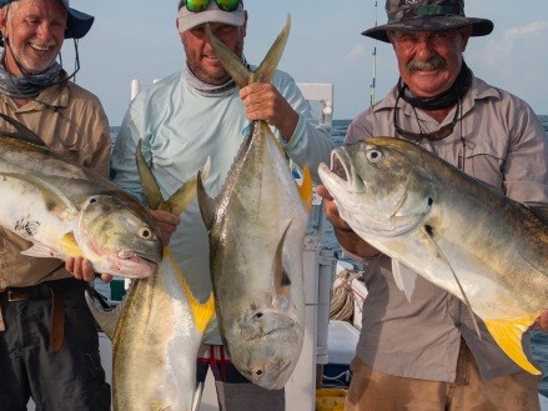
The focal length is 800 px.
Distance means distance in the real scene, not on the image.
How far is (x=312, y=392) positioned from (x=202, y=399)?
551mm

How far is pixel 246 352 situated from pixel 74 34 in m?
1.60

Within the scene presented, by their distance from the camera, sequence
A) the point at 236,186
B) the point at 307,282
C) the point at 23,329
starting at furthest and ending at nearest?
1. the point at 307,282
2. the point at 23,329
3. the point at 236,186

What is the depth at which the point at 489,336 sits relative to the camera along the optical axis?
289 centimetres

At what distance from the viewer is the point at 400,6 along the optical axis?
2993mm

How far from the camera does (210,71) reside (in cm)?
312

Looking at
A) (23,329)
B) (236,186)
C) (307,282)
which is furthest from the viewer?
(307,282)

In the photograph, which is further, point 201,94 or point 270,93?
point 201,94

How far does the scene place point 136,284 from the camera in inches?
103

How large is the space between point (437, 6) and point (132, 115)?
4.05 ft

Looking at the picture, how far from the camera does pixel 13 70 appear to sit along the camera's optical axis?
122 inches

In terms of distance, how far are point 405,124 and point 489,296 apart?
0.84 metres

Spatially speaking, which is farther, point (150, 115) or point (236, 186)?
point (150, 115)

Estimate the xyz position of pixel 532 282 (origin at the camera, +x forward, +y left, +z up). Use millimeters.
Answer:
(2440, -780, -234)

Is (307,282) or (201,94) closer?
(201,94)

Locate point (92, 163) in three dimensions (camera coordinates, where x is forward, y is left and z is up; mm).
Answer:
(3120, 705, 165)

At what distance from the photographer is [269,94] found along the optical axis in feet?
8.39

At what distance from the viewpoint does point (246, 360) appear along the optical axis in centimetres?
247

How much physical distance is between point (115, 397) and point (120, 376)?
7cm

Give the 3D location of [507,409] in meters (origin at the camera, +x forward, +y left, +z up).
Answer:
(2.92, -0.85, -0.74)

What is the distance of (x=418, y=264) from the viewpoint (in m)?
2.36

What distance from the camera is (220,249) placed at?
2.53 metres

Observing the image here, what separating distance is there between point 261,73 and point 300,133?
0.90ft
